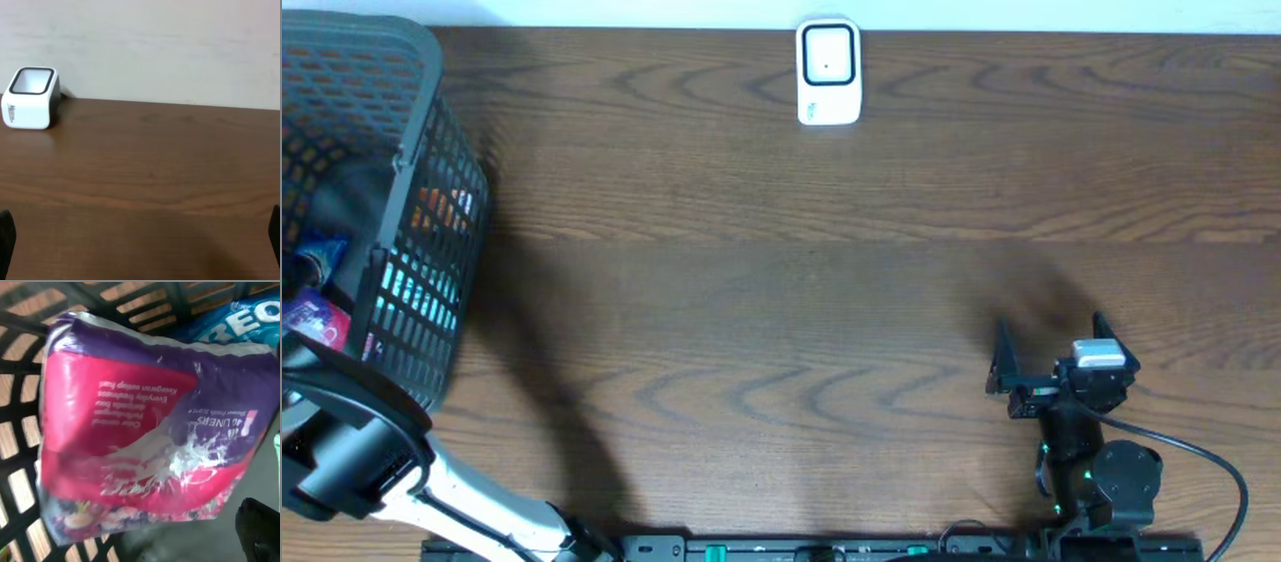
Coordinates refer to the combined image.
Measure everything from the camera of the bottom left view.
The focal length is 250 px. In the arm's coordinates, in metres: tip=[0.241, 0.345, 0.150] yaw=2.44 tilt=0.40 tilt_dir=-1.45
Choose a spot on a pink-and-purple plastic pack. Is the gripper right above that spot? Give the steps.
Pink-and-purple plastic pack: at (159, 430)
Where the gripper would land: (137, 470)
Offset right in the image ≈ 0.010 m
Offset up in the image ≈ 0.023 m
Image right, in the arm's axes = (cos(yaw), sin(yaw)) = (cos(2.44), sin(2.44)) = (-0.764, 0.645)
Image up, in the arm's axes = (-sin(yaw), cos(yaw)) = (-0.645, -0.764)
Move = offset right × image right + offset up × image up = 0.010 × (-0.764, 0.645) + 0.023 × (-0.645, -0.764) = (-0.022, -0.011) m
New position = tip + move = (0.241, 0.345) + (-0.022, -0.011) = (0.219, 0.334) m
Length of the move = √((-0.022)² + (-0.011)²) = 0.025 m
Lined up (within 0.02 m)? 0.025 ≥ 0.02, so no
